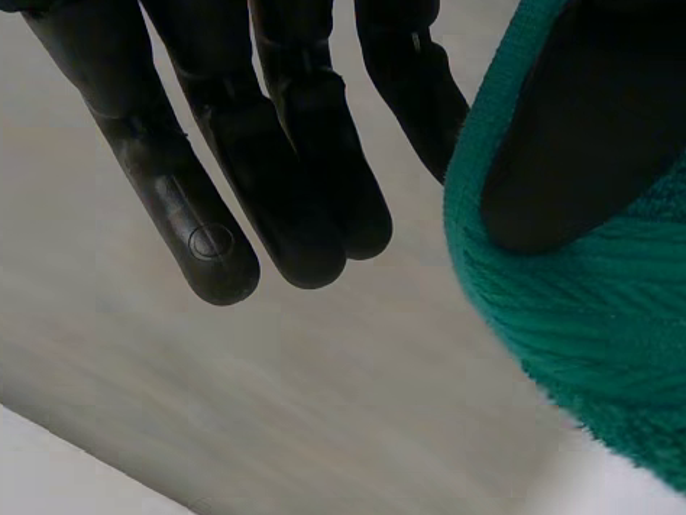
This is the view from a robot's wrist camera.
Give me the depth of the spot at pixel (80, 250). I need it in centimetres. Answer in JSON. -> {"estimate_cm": 52.8}
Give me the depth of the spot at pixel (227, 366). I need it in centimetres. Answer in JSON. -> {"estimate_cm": 52.4}
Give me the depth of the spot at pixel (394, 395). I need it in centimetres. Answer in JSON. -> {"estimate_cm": 51.9}
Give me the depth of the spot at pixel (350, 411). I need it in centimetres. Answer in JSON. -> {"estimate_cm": 52.0}
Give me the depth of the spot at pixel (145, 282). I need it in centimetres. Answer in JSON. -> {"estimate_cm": 52.7}
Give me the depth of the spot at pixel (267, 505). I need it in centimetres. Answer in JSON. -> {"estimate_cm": 52.1}
